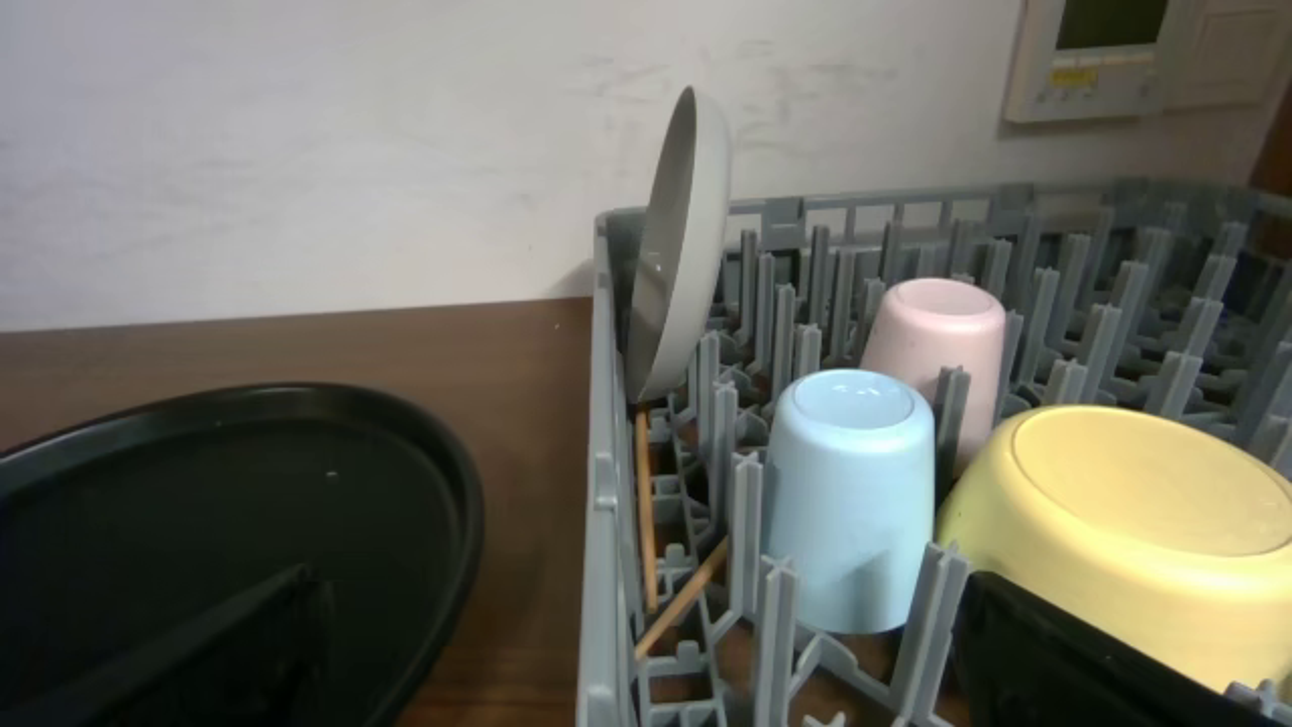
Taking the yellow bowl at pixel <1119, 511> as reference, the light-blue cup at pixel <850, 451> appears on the left side in the photo.
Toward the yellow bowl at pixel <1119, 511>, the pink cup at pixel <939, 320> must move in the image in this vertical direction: down.
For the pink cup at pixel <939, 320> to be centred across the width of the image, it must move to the left.
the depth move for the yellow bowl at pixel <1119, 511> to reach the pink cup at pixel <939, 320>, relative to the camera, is farther
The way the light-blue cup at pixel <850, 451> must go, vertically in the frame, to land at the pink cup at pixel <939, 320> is up.
